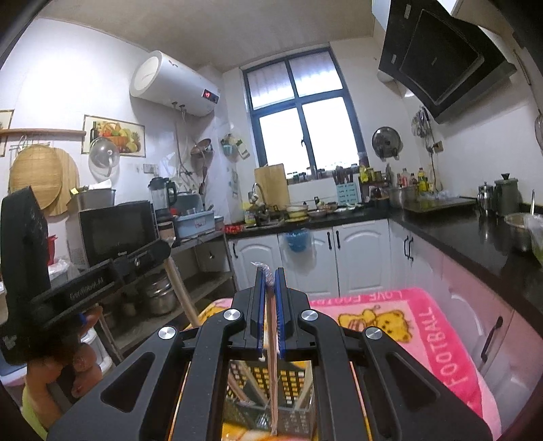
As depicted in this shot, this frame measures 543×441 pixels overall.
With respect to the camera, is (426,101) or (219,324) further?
(426,101)

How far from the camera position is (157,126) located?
1.465 m

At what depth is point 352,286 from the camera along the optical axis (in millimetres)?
1423

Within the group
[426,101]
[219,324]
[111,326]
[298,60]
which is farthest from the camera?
[298,60]

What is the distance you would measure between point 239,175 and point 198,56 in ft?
4.977

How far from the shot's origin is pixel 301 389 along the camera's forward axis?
23.4 cm

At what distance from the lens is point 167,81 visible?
1.155m

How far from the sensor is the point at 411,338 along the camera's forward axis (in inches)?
13.99

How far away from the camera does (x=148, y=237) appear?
2.948ft

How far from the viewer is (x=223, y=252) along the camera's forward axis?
1.677 metres

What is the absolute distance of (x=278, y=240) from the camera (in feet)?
5.062

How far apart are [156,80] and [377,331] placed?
1.700 metres

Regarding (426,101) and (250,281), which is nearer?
(426,101)

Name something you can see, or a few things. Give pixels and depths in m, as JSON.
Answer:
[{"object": "basket", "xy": [292, 383], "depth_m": 0.257}]

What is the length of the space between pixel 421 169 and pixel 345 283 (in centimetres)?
116.0

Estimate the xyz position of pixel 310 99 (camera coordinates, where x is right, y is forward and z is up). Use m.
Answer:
(0.435, 1.934, 1.331)

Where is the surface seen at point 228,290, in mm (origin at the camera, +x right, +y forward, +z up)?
(-347, 1679, -577)

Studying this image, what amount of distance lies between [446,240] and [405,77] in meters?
1.136
